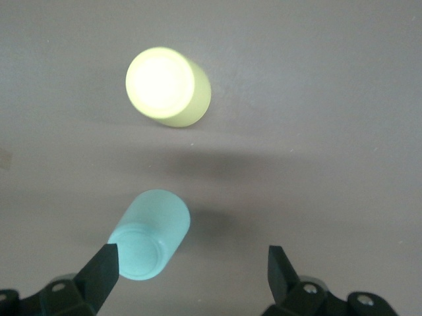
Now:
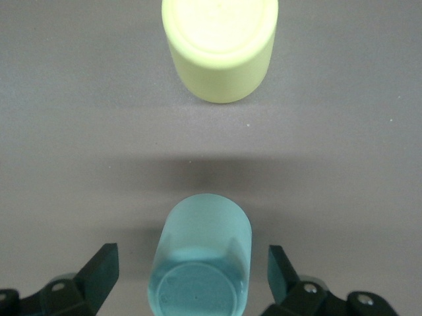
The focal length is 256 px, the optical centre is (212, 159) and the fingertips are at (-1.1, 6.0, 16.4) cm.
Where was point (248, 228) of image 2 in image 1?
[187, 216]
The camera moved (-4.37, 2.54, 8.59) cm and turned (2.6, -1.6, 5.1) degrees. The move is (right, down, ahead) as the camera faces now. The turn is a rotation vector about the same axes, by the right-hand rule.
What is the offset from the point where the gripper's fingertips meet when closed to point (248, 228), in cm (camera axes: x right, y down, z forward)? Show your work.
Match in image 1: (187, 216)
Lens distortion: small
Corrected for the turn = (187, 216) rotated by (-2.6, 1.6, -5.1) degrees = (200, 230)
Parallax in x = 200 - 248 = -48 px
Pixels from centre = 200 - 212 = -12 px
Depth = (focal length * move right - pixels from centre * move ahead) / parallax = (256 * (-4.37) - (-12) * 8.59) / (-48) = (-1118.72 - (-103.08)) / (-48) = -1015.64 / (-48) = 21.2 cm
Right of the camera = (x - centre x) * depth / focal length = (248 - 212) * 21.2 / 256 = 3.0 cm
Down from the camera = (y - centre y) * depth / focal length = (228 - 159) * 21.2 / 256 = 5.7 cm
Offset = (right, down, depth) - fingertips = (3.0, 5.7, 21.2) - (-1.1, 6.0, 16.4) = (4.1, -0.3, 4.8) cm
Would closing now pinch that exact spot? no
